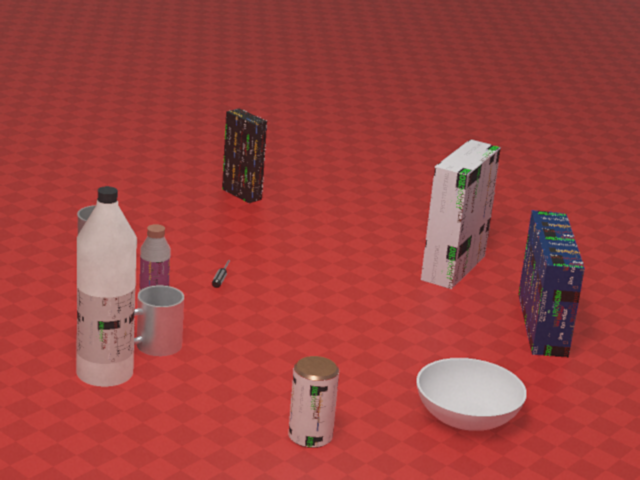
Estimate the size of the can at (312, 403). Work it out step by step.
Actual span ~ 13.4 cm
Opposite edges: (309, 447), (317, 356)
Apparent span = sqrt((317 - 309)**2 + (447 - 356)**2) = 91 px
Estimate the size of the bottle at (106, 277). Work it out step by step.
Actual span ~ 31.7 cm
Opposite edges: (106, 186), (106, 385)
Apparent span = 385 - 186 = 199 px
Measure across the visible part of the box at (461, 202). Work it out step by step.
Actual span ~ 27.9 cm
Opposite edges: (449, 287), (470, 140)
Apparent span = sqrt((470 - 449)**2 + (287 - 140)**2) = 148 px
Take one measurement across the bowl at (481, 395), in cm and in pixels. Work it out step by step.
Actual span ~ 16.2 cm
Opposite edges: (418, 388), (523, 401)
Apparent span = sqrt((523 - 418)**2 + (401 - 388)**2) = 106 px
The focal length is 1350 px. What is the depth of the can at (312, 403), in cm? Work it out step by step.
Depth = focal length * actual span / apparent span = 1350 * 13.4 / 91 = 198.8 cm
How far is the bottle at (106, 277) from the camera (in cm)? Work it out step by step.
Depth = focal length * actual span / apparent span = 1350 * 31.7 / 199 = 215.1 cm
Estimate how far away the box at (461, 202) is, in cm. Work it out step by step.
Depth = focal length * actual span / apparent span = 1350 * 27.9 / 148 = 254.5 cm
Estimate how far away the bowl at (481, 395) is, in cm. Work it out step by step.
Depth = focal length * actual span / apparent span = 1350 * 16.2 / 106 = 206.3 cm
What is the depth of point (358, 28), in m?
3.985
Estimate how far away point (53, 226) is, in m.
2.595
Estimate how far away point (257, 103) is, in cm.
332.1
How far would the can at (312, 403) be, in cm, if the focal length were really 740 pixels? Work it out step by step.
Depth = focal length * actual span / apparent span = 740 * 13.4 / 91 = 109.0 cm
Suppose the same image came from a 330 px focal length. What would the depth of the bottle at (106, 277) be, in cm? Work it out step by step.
Depth = focal length * actual span / apparent span = 330 * 31.7 / 199 = 52.6 cm
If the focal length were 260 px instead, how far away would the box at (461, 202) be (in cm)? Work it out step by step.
Depth = focal length * actual span / apparent span = 260 * 27.9 / 148 = 49.0 cm
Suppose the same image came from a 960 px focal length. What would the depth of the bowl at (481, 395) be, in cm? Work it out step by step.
Depth = focal length * actual span / apparent span = 960 * 16.2 / 106 = 146.7 cm
